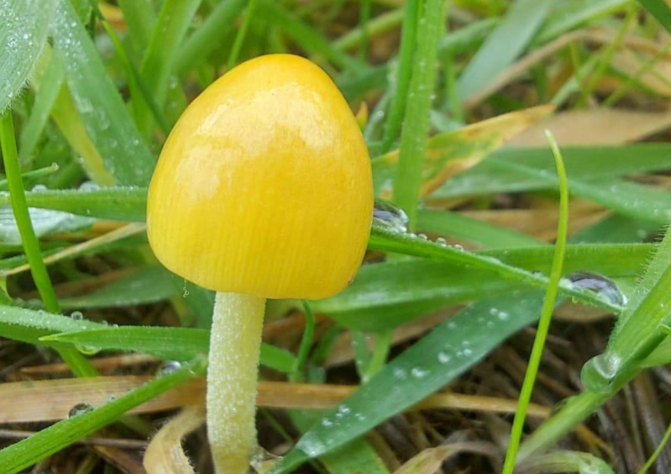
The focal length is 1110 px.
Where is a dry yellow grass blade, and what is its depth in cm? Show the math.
Location: (458, 150)
Edge pixels: (375, 186), (553, 107)
Apparent size = sqrt((553 - 375)^2 + (186 - 107)^2) = 195 px
Physical size ≈ 2.0 cm
Distance = focal length * physical size / apparent size = 1110 * 2.0 / 195 = 11.4 cm
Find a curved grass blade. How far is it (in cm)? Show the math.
Location: (543, 317)
Edge pixels: (511, 473), (548, 130)
Apparent size = sqrt((548 - 511)^2 + (473 - 130)^2) = 345 px
Physical size ≈ 2.7 cm
Distance = focal length * physical size / apparent size = 1110 * 2.7 / 345 = 8.7 cm
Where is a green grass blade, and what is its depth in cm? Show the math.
Location: (417, 371)
Edge pixels: (271, 472), (536, 293)
Apparent size = sqrt((536 - 271)^2 + (472 - 293)^2) = 320 px
Physical size ≈ 3.0 cm
Distance = focal length * physical size / apparent size = 1110 * 3.0 / 320 = 10.4 cm
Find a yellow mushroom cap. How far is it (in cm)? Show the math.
Location: (264, 184)
Edge pixels: (239, 292), (295, 56)
Apparent size = sqrt((295 - 239)^2 + (292 - 56)^2) = 243 px
Physical size ≈ 1.8 cm
Distance = focal length * physical size / apparent size = 1110 * 1.8 / 243 = 8.2 cm
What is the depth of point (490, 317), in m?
0.106
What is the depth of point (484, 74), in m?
0.141
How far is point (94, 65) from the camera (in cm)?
10.5
